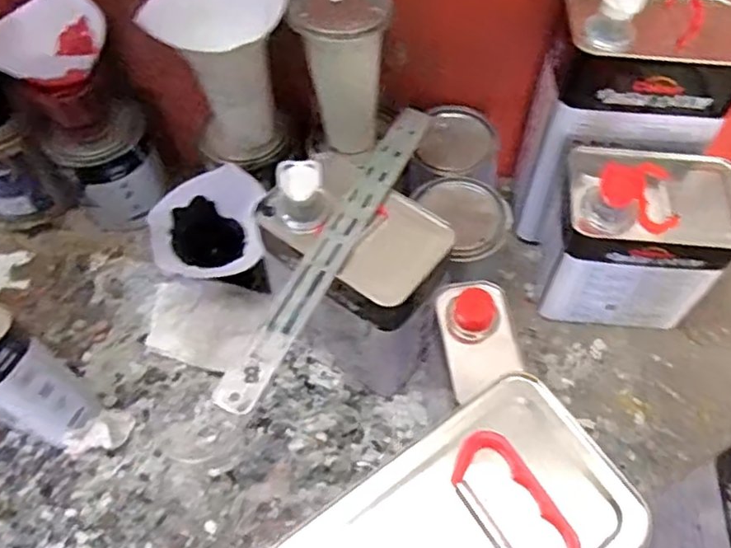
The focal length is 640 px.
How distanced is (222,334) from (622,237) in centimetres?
42.2

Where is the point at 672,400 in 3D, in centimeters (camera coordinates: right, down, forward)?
(33.1, 13.6, 66.8)

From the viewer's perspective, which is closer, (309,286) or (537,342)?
(309,286)

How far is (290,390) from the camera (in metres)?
0.686

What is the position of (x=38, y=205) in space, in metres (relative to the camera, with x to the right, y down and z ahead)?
(-0.384, -0.083, 0.800)

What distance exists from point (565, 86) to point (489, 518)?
1.393 ft

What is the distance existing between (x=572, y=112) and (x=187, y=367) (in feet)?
1.572

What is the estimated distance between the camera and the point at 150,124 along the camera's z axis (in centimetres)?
73.7

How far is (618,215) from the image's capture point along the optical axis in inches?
22.50

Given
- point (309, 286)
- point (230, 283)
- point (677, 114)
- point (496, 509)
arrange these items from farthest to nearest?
point (230, 283) → point (677, 114) → point (309, 286) → point (496, 509)

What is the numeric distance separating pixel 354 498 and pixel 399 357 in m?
0.363

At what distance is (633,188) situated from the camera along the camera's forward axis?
54.0 cm

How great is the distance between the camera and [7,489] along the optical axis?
0.648m

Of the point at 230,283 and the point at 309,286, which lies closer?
the point at 309,286

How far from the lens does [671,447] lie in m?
0.641

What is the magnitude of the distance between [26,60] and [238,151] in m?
0.205

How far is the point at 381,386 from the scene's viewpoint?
2.231ft

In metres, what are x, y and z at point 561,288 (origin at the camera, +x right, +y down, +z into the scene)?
(0.203, 0.014, 0.644)

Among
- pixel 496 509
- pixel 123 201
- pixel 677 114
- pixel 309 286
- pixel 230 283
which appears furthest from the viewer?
pixel 123 201

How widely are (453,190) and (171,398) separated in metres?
0.354

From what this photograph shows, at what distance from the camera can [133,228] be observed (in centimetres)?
80.2

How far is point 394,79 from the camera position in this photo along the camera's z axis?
2.458 feet

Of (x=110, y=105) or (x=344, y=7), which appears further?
(x=110, y=105)
